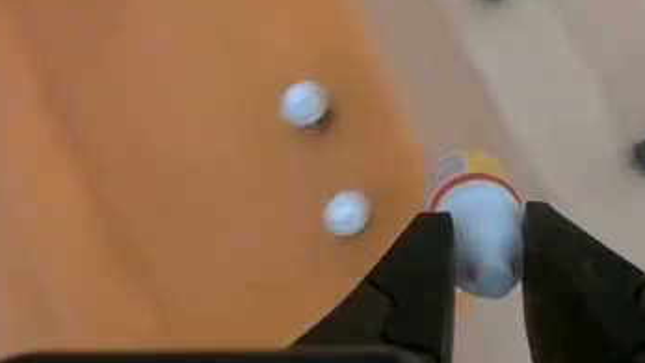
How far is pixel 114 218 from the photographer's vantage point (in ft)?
0.989

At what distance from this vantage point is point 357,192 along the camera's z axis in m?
0.286

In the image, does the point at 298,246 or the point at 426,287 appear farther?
the point at 298,246

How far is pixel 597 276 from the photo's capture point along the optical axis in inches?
2.81

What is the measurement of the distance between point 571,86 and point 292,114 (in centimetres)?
13.5

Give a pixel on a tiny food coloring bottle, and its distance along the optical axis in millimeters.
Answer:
(476, 200), 99 millimeters

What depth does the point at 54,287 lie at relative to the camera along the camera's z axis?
0.302 metres

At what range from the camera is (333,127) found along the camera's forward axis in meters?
0.291

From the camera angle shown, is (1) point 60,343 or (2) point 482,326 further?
(1) point 60,343

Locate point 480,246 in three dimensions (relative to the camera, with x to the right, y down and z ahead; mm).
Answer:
(25, 10, 93)

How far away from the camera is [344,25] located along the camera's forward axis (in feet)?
0.966

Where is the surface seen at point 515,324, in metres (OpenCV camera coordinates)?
(0.089, 0.066, 0.272)

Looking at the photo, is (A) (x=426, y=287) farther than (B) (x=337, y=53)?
No

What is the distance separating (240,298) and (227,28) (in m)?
0.129

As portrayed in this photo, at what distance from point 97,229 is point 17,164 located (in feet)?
0.163

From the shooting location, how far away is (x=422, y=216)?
9.8 cm

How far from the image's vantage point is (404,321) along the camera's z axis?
0.065m

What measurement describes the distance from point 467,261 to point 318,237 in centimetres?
19.5
